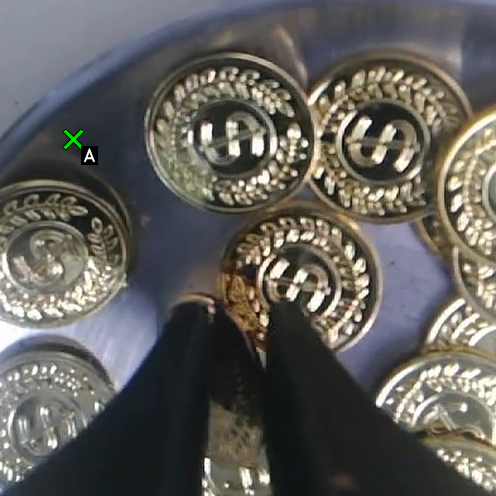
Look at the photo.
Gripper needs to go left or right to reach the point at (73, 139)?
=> left
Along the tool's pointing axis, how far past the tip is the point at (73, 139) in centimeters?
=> 1.2
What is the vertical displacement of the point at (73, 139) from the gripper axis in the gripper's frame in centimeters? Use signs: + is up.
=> 3.9
